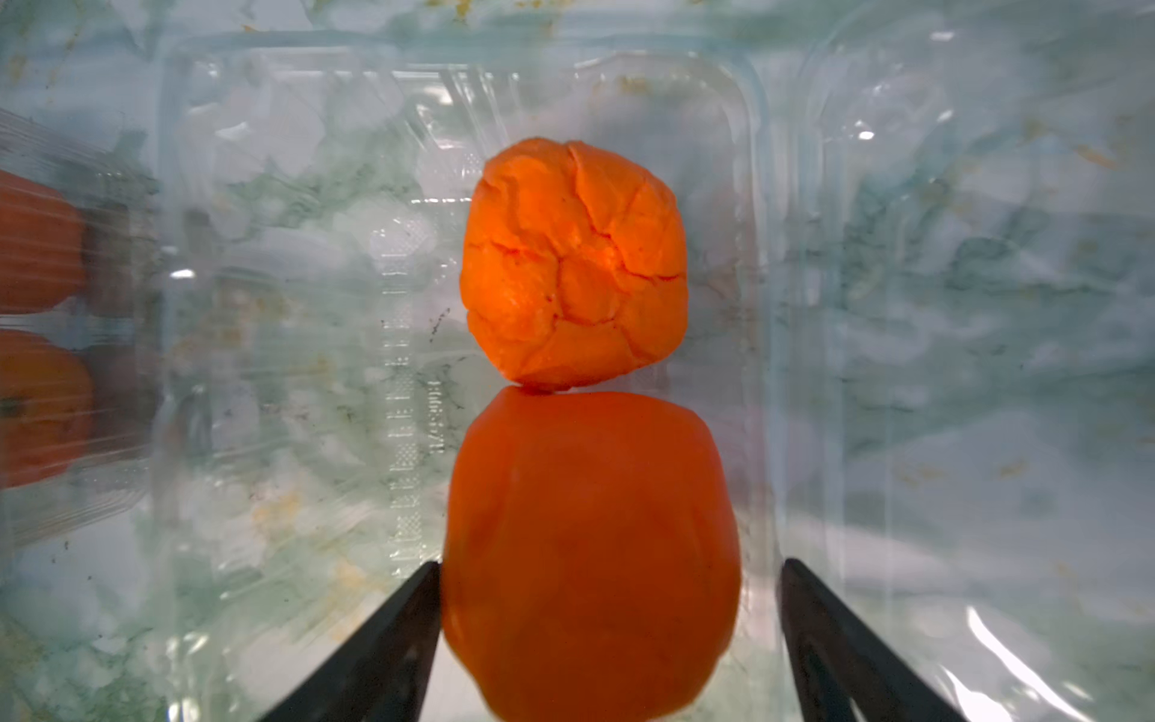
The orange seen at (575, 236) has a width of 6 cm.
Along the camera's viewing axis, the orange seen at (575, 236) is 10 cm out.
